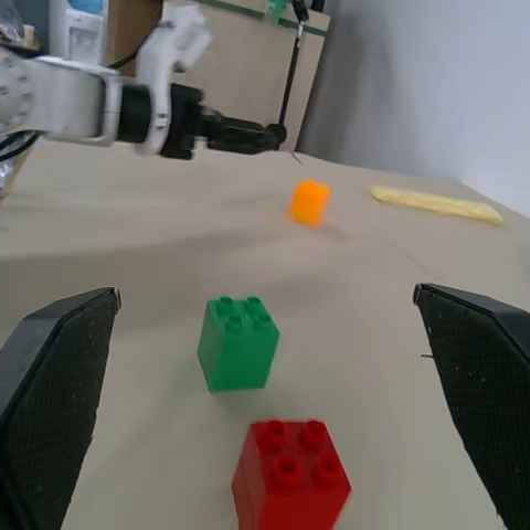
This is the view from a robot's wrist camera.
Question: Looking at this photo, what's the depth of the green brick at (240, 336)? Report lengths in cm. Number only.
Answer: 21.9

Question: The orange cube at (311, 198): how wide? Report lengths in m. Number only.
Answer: 0.036

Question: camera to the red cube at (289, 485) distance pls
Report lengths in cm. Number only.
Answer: 14.6

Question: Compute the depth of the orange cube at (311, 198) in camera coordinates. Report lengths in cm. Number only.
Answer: 48.1

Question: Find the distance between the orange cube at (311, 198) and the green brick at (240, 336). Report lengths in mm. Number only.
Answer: 293

